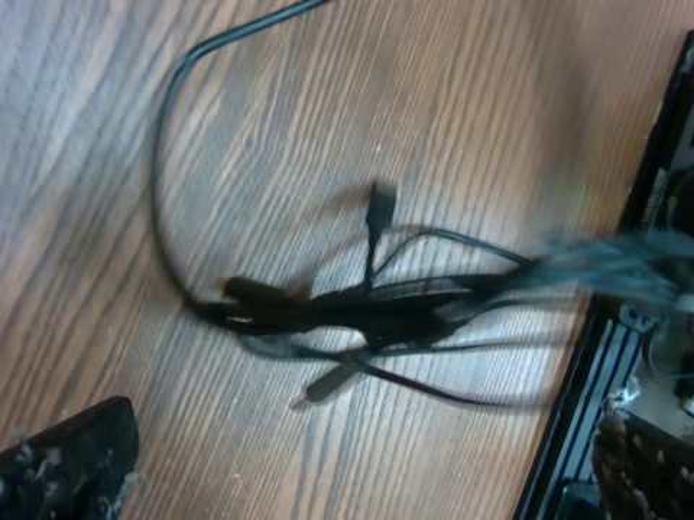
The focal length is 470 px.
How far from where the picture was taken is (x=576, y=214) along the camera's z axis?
13.64 inches

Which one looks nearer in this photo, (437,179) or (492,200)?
(437,179)

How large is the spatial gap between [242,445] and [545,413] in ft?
0.791

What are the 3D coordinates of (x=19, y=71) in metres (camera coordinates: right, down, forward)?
(-0.130, -0.075, 0.193)

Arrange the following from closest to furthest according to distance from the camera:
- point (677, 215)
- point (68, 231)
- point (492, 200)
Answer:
point (68, 231) < point (492, 200) < point (677, 215)

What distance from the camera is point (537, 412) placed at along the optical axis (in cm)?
36.0

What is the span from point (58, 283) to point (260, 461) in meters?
0.139

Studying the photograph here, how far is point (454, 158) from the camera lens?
29.1 centimetres

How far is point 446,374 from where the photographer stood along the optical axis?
12.33 inches

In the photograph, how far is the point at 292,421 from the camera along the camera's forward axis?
0.268m

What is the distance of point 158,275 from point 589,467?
356mm

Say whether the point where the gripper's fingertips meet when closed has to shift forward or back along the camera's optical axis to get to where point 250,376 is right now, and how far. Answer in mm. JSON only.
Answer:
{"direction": "forward", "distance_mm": 158}

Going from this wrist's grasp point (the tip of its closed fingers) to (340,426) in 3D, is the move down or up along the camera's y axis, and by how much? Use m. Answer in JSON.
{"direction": "down", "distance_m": 0.067}

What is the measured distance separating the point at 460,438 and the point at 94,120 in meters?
0.292

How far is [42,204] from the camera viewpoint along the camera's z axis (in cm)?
20.3

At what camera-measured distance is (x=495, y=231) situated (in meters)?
0.314

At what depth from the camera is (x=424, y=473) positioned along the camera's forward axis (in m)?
0.317

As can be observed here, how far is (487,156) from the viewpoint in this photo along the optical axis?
30.2 cm

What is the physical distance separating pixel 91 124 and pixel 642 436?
0.733ft

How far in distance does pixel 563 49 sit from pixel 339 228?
208 mm

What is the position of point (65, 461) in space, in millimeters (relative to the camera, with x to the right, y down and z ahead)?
(-44, 32, 76)

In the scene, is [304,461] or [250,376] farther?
[304,461]

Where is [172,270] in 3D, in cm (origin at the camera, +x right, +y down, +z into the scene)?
(-8.3, 0.5, 22.9)

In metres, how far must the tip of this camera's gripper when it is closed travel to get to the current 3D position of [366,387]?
0.197

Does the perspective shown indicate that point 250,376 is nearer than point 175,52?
No

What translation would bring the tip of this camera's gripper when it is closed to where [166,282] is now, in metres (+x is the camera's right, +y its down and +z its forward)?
(-0.090, -0.023, 0.133)

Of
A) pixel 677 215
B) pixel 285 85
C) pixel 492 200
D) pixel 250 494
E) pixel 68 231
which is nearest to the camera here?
pixel 68 231
